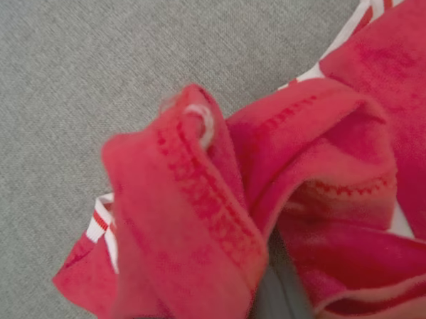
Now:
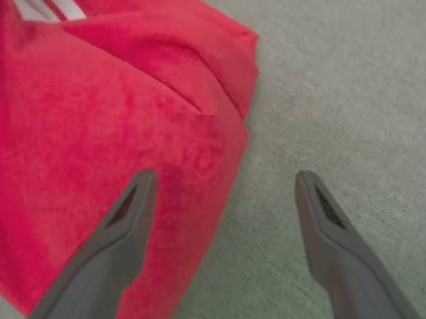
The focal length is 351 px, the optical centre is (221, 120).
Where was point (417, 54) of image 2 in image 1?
out of view
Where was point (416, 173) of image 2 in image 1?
out of view
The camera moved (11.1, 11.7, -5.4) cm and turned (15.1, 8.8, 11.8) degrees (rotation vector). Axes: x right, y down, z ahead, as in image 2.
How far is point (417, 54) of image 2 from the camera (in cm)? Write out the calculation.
Match in image 1: out of view, so can't triangulate
Depth ~ 19.6 cm
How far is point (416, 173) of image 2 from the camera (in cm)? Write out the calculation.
Match in image 1: out of view, so can't triangulate
Depth ~ 17.1 cm
